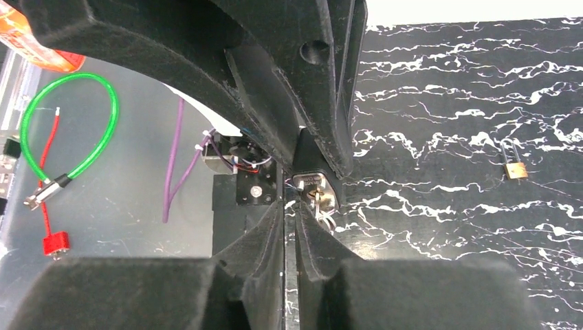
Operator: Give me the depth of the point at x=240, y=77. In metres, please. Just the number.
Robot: 0.109
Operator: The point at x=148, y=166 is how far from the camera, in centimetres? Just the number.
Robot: 54.3
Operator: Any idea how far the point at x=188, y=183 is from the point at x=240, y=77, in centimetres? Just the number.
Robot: 45.7
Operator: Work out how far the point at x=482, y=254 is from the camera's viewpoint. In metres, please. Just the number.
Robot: 0.475
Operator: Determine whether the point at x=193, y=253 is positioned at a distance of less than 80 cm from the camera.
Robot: Yes
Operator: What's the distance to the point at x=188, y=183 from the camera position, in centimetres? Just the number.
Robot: 53.0
